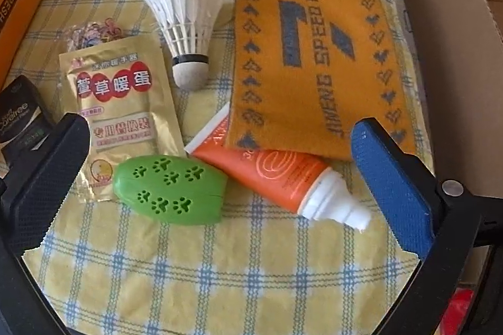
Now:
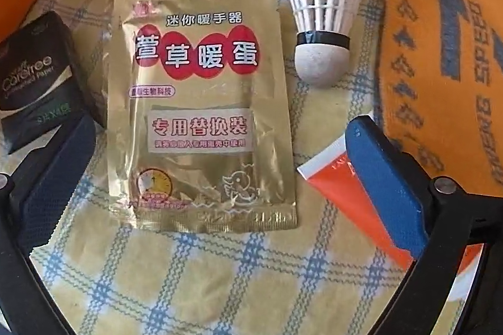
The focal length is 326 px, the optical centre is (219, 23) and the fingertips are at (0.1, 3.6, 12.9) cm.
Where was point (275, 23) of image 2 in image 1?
[160, 55]
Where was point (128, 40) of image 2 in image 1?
[71, 84]
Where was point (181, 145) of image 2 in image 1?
[112, 141]
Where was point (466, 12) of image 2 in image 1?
[305, 16]
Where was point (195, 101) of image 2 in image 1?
[116, 113]
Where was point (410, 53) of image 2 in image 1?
[257, 56]
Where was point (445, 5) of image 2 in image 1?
[285, 15]
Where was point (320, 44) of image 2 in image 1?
[184, 63]
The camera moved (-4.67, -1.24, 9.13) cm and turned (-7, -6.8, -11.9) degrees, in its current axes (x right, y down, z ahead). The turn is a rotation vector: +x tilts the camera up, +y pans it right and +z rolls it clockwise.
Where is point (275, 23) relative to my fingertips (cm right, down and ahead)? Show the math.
In image 1: (160, 55)
Lens distortion: small
With the camera's turn undone = (160, 55) rotated by (7, 6.8, 11.9) degrees = (198, 6)
Disparity in x = 198 - 275 = -77 px
Pixels from centre = 198 - 219 = -21 px
Depth = (focal length * move right - pixels from centre * move ahead) / disparity = (326 * (-4.67) - (-21) * 9.13) / (-77) = (-1522.42 - (-191.73)) / (-77) = -1330.69 / (-77) = 17.3 cm
Right of the camera = (x - centre x) * depth / focal length = (275 - 219) * 17.3 / 326 = 3.0 cm
Down from the camera = (y - centre y) * depth / focal length = (23 - 23) * 17.3 / 326 = 0.0 cm
From the fingertips = (right, down, depth) - fingertips = (3.0, 0.0, 17.3) - (0.1, 3.6, 12.9) = (2.9, -3.6, 4.4) cm
If I closed now, would that point be between the fingertips? no
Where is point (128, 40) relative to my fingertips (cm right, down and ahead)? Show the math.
In image 1: (71, 84)
Lens distortion: too large to triangulate
Estimated depth ~ 16.3 cm
Right of the camera ~ -4.7 cm
Down from the camera ~ 0.9 cm
From the fingertips = (right, down, depth) - fingertips = (-4.7, 0.9, 16.3) - (0.1, 3.6, 12.9) = (-4.8, -2.7, 3.4) cm
If I closed now, would that point be between the fingertips? no
